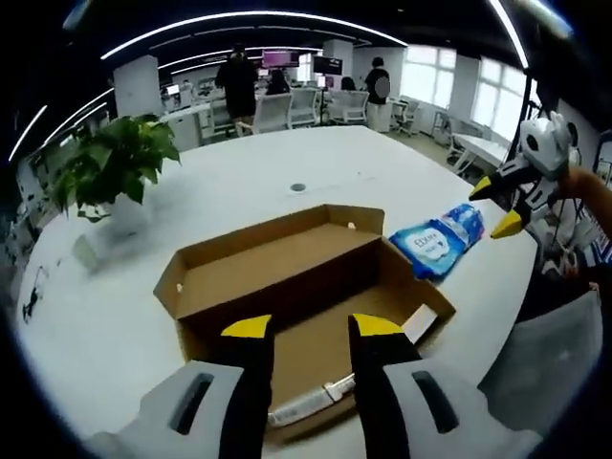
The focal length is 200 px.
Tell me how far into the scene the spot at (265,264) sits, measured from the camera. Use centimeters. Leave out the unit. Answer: 27.4
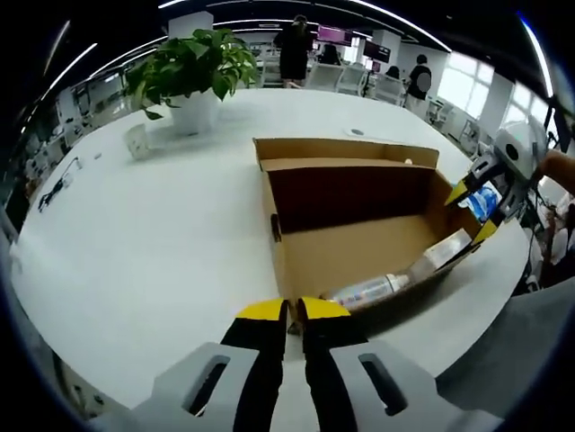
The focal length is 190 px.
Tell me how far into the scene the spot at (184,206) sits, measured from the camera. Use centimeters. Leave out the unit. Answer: 27.4
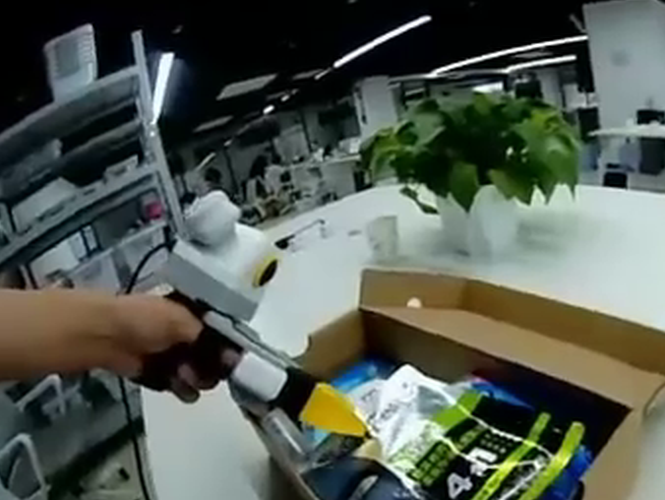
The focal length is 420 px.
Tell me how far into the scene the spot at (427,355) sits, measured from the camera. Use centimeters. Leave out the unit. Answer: 33.5
